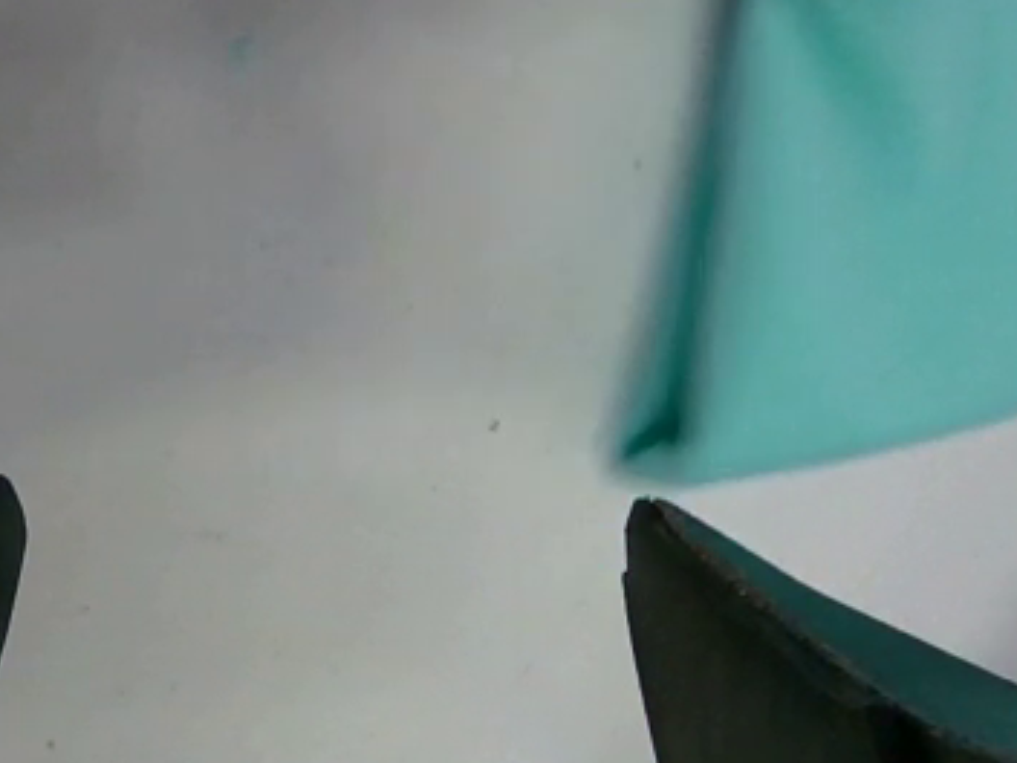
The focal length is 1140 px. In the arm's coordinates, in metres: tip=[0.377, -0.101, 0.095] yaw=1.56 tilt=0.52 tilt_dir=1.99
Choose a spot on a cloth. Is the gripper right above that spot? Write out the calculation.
Cloth: at (992, 177)
Going straight down, the gripper lands at: (124, 224)
Gap right in the picture ≈ 0.203 m
Gap up in the picture ≈ -0.022 m (as if seen from straight overhead; perspective puts the point's pixel above the landing spot)
Picture right, in the arm's axes = (cos(yaw), sin(yaw)) = (cos(1.56), sin(1.56)) = (0.011, 1.000)
Picture up, in the arm's axes = (-sin(yaw), cos(yaw)) = (-1.000, 0.011)
Move = gap right × picture right + gap up × picture up = 0.203 × (0.011, 1.000) + (-0.022) × (-1.000, 0.011) = (0.024, 0.203) m
Target = tip + move = (0.377, -0.101) + (0.024, 0.203) = (0.401, 0.102) m
Length of the move = √(0.024² + 0.203²) = 0.204 m
Lined up (within 0.02 m)? 0.204 ≥ 0.02, so no
